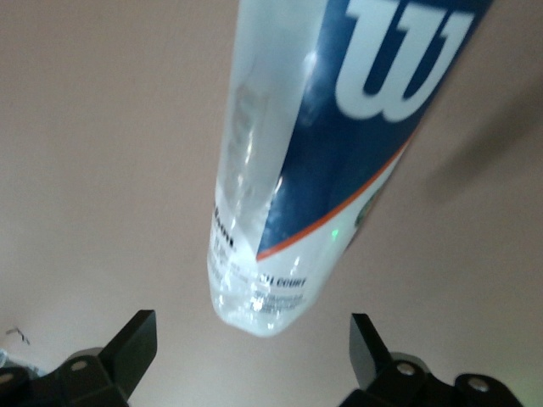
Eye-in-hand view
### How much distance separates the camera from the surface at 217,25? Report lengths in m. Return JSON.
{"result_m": 0.161}

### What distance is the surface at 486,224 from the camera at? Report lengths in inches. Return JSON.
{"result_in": 7.1}

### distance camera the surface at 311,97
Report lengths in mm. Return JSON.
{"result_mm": 93}

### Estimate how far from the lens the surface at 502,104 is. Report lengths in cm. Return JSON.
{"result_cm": 14.2}

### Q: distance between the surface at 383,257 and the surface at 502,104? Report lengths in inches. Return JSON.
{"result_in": 4.5}

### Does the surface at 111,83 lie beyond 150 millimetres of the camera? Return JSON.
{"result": true}

